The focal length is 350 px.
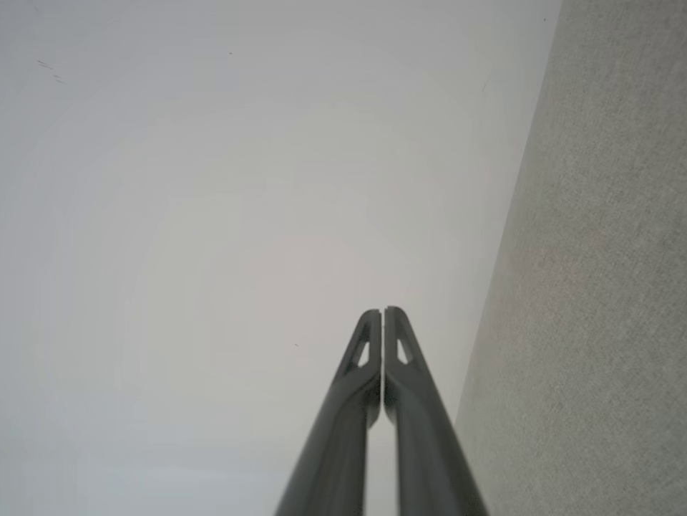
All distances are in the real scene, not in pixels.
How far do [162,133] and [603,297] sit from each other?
527 mm

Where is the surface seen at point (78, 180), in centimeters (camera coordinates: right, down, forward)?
(-37.6, -11.1, 52.7)

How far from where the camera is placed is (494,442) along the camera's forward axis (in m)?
0.402

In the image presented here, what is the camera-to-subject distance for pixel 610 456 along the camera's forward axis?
0.624 ft

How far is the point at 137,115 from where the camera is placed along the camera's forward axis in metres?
0.479

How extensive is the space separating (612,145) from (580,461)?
0.206 m

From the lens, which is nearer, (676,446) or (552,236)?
(676,446)

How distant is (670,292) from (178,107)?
0.531 m

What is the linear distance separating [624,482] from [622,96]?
220 millimetres

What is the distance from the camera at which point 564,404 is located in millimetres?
242

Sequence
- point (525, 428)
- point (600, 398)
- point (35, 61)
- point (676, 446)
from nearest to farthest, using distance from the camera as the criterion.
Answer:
point (676, 446) → point (600, 398) → point (525, 428) → point (35, 61)

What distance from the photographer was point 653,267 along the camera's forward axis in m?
0.162

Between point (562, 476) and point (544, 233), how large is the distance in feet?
0.610

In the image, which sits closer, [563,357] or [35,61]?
[563,357]

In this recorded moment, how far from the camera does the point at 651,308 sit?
0.162 metres

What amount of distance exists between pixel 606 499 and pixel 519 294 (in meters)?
0.179

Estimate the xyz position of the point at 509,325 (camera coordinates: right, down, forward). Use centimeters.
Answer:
(17.6, 7.2, 36.3)

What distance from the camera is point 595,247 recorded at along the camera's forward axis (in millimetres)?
211

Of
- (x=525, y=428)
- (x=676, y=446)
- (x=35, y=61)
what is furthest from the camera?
(x=35, y=61)

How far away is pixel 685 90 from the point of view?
143 mm

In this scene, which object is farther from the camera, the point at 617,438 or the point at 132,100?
the point at 132,100

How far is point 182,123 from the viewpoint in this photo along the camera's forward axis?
0.482 meters

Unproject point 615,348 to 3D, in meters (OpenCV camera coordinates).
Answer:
(0.155, 0.052, 0.188)
